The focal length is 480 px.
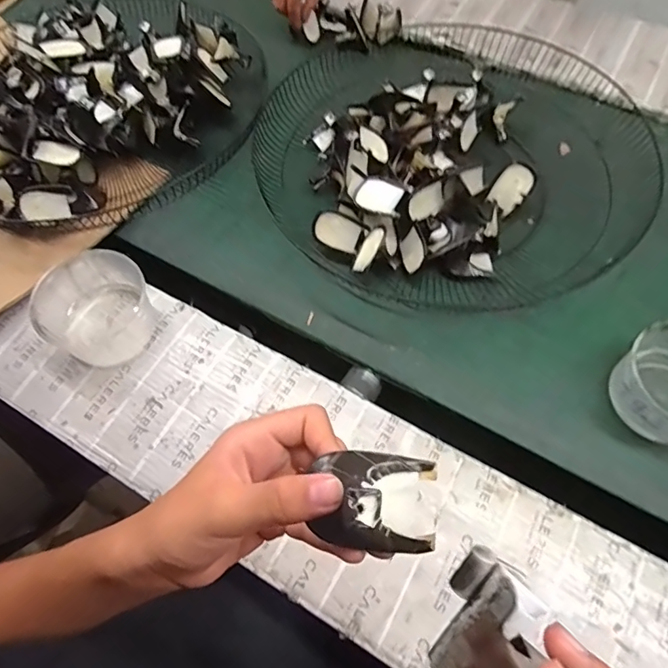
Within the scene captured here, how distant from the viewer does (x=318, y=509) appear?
21.4cm

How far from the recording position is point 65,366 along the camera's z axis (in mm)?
512

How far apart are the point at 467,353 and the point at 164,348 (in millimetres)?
343

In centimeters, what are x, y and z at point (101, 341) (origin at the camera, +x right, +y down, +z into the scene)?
(-26.0, 0.9, 51.7)

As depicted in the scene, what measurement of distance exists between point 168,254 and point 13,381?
23.1cm

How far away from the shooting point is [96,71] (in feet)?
2.03

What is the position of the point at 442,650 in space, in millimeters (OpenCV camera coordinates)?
(46, 137, 203)

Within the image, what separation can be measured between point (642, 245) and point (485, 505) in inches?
15.49

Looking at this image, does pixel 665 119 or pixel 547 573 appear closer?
pixel 547 573

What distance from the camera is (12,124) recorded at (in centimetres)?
58.0

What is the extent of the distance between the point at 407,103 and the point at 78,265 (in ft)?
1.56

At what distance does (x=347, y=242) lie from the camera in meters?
0.59

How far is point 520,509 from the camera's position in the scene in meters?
0.46

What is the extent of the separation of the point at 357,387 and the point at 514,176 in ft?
1.08

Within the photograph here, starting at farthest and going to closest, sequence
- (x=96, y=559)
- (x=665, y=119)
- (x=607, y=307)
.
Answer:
(x=665, y=119), (x=607, y=307), (x=96, y=559)

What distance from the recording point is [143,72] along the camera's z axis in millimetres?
668

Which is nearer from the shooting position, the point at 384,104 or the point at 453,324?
the point at 453,324

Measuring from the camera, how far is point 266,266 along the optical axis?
588 mm

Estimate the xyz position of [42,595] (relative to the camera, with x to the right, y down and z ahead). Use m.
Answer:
(-0.178, 0.160, 0.273)

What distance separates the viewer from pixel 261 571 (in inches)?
16.59

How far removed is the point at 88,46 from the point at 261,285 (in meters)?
0.46

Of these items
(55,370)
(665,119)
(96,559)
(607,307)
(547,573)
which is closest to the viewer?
(96,559)

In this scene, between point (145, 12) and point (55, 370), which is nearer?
point (55, 370)
